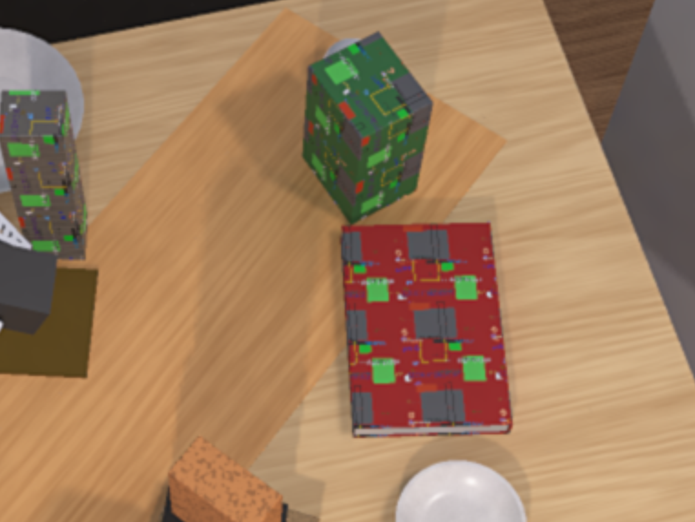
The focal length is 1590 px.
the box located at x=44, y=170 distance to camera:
1.14m
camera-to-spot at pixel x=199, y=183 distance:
1.30m
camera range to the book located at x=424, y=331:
1.23m
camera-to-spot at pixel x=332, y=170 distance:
1.26m
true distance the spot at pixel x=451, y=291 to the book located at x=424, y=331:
0.04m
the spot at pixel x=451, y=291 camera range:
1.24m
